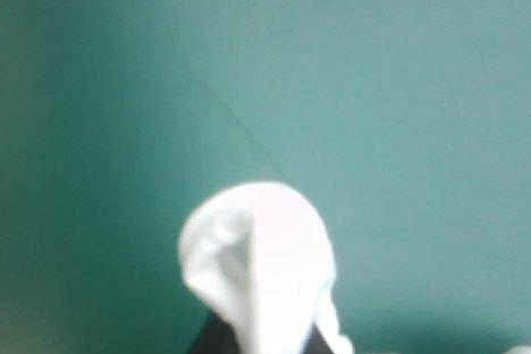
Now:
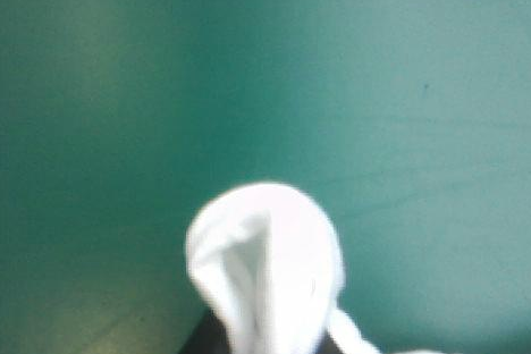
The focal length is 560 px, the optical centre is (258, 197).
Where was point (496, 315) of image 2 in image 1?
hidden
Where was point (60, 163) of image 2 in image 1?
[3, 283]
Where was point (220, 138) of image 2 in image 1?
[112, 255]
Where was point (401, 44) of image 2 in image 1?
[216, 187]
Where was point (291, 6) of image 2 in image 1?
[147, 167]
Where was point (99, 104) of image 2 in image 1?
[26, 241]
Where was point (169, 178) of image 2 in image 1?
[81, 284]
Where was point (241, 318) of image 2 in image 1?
moved
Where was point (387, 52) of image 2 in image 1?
[208, 192]
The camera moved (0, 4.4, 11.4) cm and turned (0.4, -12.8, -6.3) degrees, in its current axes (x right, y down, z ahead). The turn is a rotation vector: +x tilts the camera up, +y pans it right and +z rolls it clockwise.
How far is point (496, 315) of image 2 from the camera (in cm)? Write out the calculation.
Same point in image 1: hidden, so can't triangulate
Estimated depth: about 15.5 cm
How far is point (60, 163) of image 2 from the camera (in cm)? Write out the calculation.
Same point in image 1: (3, 283)
Lens distortion: small
Without the rotation = (3, 283) rotated by (-0.4, 12.8, 6.3) degrees = (135, 261)
Parallax in y = 261 - 163 = 98 px
Pixels from centre = 261 - 197 = 64 px
Depth = (focal length * move down - pixels from centre * move ahead) / parallax = (560 * 4.4 - 64 * 11.4) / 98 = (2464 - 729.6) / 98 = 1734.4 / 98 = 17.7 cm
